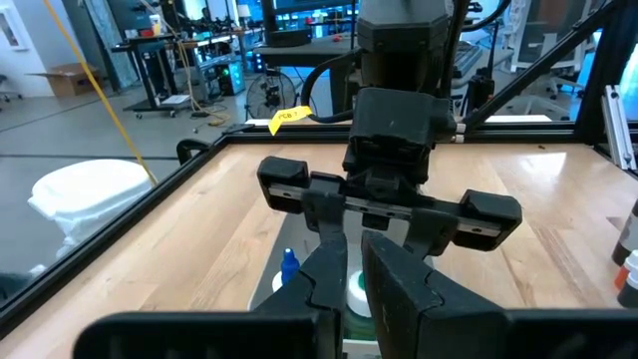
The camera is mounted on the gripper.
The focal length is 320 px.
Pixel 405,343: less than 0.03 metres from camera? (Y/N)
N
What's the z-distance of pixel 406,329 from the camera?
That's 0.067 metres.
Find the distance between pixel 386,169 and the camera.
Looks like 0.223 metres.
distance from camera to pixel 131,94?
About 5.068 metres.
